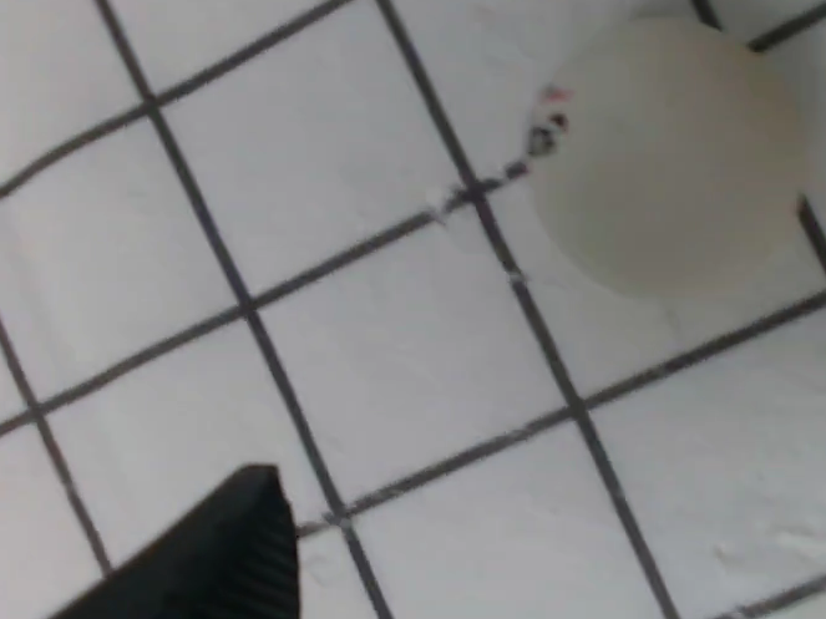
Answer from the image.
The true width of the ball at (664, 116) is 3.8 centimeters.
